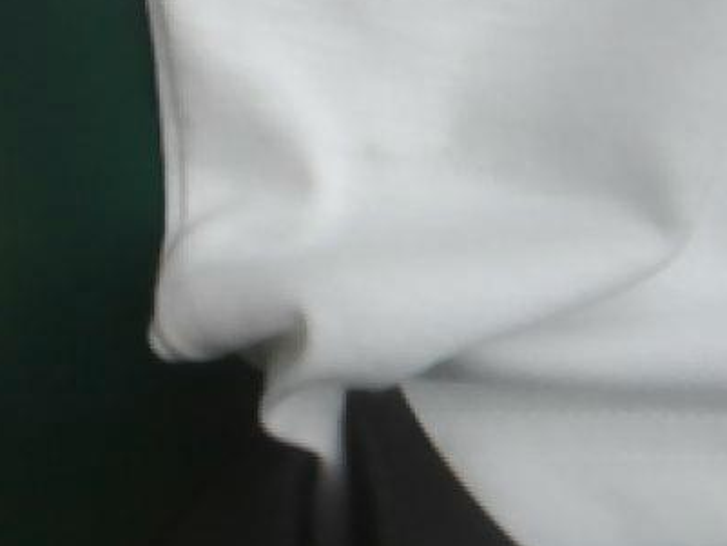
Input: how far away is the cloth located at (537, 122) from the camera in this shot
Measure in meters.
Output: approximately 0.121 m
Input: how far away is the point at (370, 481) from the camera in this shot
Measure in meters.
Output: approximately 0.091 m
Input: how far away is the point at (305, 512) from the camera in this shot
Measure in meters.
Output: approximately 0.094 m
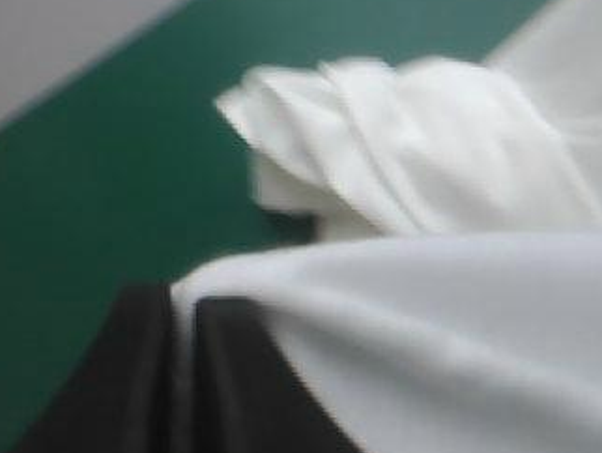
Input: how far away is the point at (260, 2) from the camera in this shot
Measure in meters.
Output: approximately 0.635 m
Input: how far away is the point at (62, 242) from the camera in this shot
Measure in meters.
Output: approximately 0.602 m
Input: how far away is the point at (242, 437) from the camera in this shot
Measure in meters.
Output: approximately 0.084 m
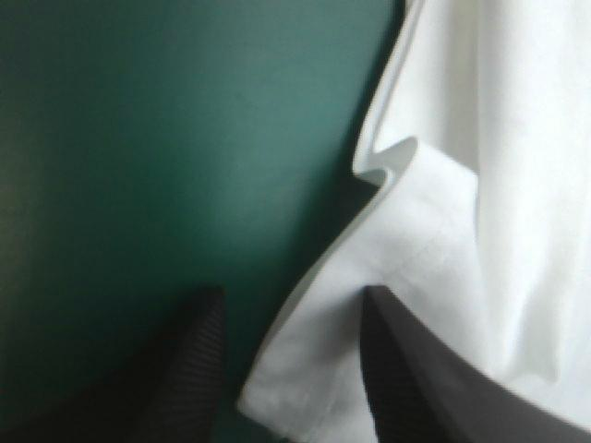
Input: how far away is the point at (492, 311) from the camera in this shot
Measure in meters.
Output: approximately 0.141 m
Input: how far away is the sleeve hem located at (313, 370) from the camera in this shot
Measure in meters.
Output: approximately 0.122 m
Input: how far away is the point at (268, 167) from the camera in this shot
Measure in meters.
Output: approximately 0.122 m
